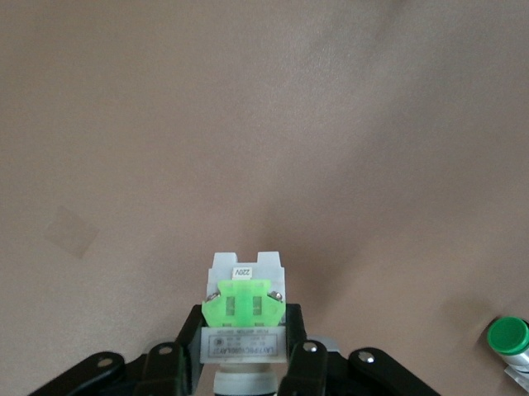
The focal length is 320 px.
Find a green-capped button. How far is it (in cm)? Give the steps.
Position in the image: (507, 336)
Edges: (508, 317), (508, 355)
Span in pixels = 355 - 317 = 38 px
True span ≈ 2.3 cm
Distance from the camera = focal length · true span / span in pixels = 320 · 2.3 / 38 = 19.4 cm
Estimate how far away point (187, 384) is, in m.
0.12
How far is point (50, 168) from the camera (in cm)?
20.0
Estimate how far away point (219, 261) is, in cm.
17.0
